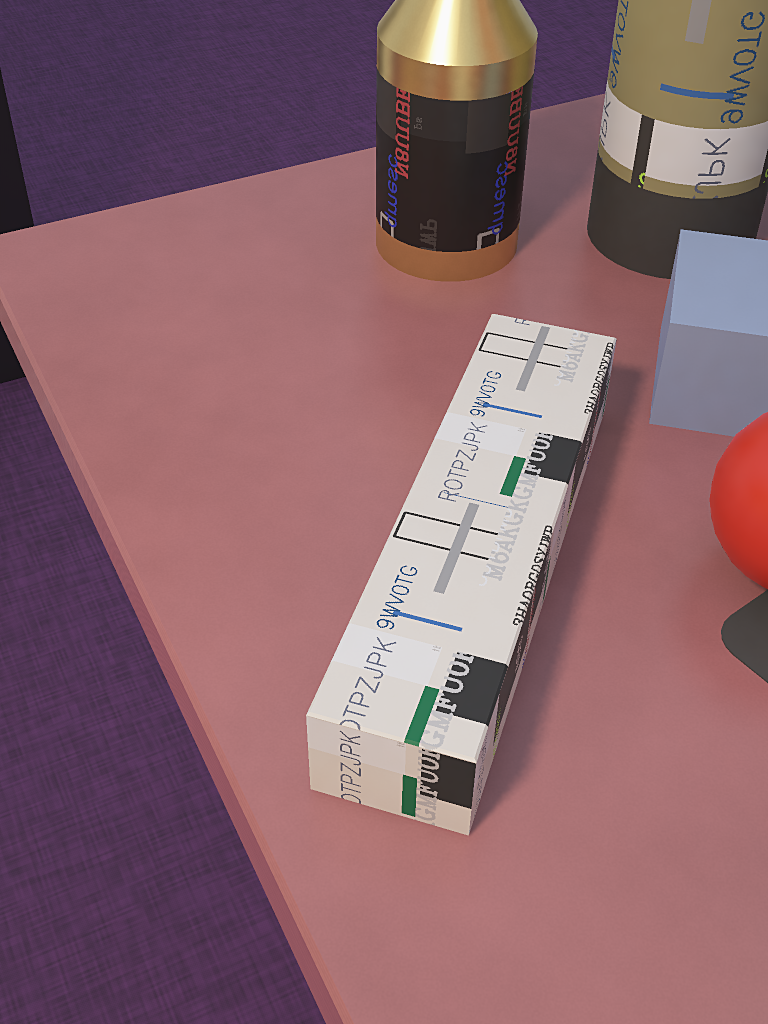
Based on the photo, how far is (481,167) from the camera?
0.504m

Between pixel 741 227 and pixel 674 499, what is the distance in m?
0.156

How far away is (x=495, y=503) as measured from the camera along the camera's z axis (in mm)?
387

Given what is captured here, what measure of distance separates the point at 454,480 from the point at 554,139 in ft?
1.003

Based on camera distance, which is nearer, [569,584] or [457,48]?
[569,584]

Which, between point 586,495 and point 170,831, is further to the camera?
point 170,831

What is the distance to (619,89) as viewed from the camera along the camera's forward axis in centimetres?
50.8

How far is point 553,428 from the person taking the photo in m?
0.414

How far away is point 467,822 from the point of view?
0.340 metres

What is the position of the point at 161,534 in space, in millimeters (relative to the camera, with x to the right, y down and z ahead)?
(-77, 8, 428)

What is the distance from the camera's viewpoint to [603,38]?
101.63 inches

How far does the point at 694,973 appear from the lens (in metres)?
0.317

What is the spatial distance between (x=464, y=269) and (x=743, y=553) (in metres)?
0.205

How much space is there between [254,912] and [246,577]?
843mm

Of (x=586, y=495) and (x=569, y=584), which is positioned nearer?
(x=569, y=584)

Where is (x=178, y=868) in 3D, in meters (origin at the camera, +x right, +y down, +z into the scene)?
(-0.200, 0.347, 1.206)

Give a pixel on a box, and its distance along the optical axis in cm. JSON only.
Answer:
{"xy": [462, 580], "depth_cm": 36.4}

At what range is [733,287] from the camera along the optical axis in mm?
456
